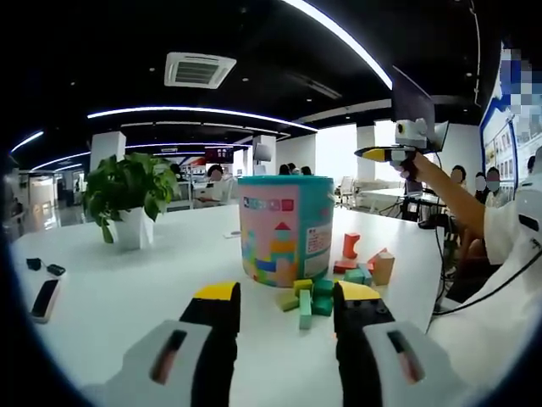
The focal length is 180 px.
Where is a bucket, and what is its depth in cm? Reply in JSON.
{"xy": [284, 209], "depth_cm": 28.6}
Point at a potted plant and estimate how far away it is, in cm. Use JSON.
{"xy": [130, 190], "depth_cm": 34.4}
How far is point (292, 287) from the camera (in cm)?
31.2
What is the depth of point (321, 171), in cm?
577.0
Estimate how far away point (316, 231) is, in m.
0.30
